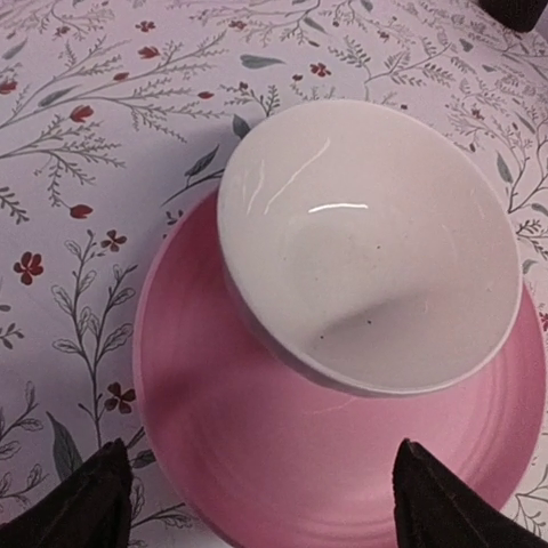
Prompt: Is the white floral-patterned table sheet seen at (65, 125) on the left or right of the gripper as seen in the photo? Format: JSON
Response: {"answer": "left"}

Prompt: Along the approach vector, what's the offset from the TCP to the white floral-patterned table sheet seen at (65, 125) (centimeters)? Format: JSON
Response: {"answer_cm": 16.1}

